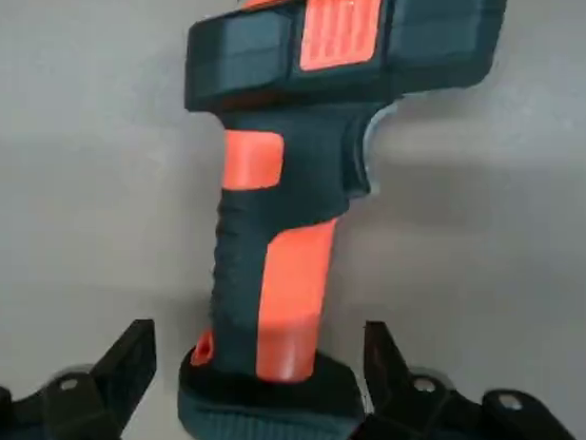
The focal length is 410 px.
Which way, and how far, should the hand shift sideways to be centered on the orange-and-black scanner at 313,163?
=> 1.8 centimeters to the right
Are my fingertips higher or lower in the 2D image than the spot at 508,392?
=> higher
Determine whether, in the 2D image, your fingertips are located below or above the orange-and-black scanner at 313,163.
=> below
